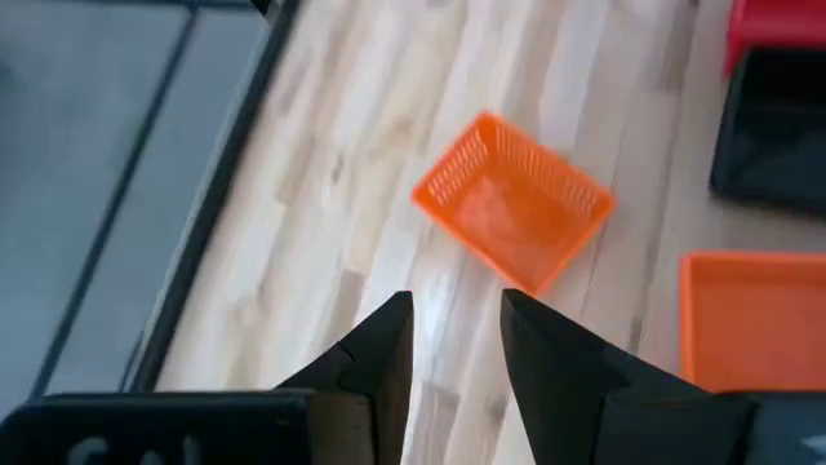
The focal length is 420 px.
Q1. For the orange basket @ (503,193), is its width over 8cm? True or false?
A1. true

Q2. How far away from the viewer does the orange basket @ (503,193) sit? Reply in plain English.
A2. Measured from the camera, the orange basket @ (503,193) is 43.9cm away.

